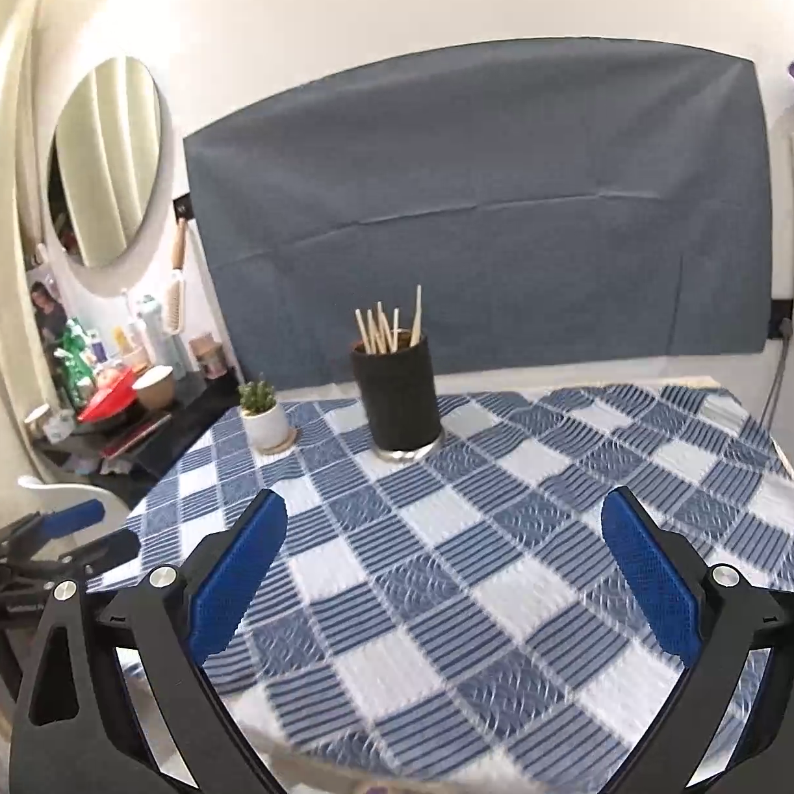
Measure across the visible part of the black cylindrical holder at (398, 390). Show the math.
Physical span ≈ 9.9 cm
Edge pixels: (363, 400), (434, 387)
Span in pixels = √((434 − 363)² + (400 − 387)²) = 72 px
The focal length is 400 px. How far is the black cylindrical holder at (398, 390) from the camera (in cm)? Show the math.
Distance = focal length × physical span ÷ span in pixels = 400 × 9.9 ÷ 72 = 55.0 cm
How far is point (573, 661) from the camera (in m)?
0.261
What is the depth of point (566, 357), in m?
0.731
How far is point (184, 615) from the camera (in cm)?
5.8
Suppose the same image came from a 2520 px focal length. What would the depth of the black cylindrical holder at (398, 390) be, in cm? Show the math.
Distance = focal length × physical span ÷ span in pixels = 2520 × 9.9 ÷ 72 = 346.5 cm
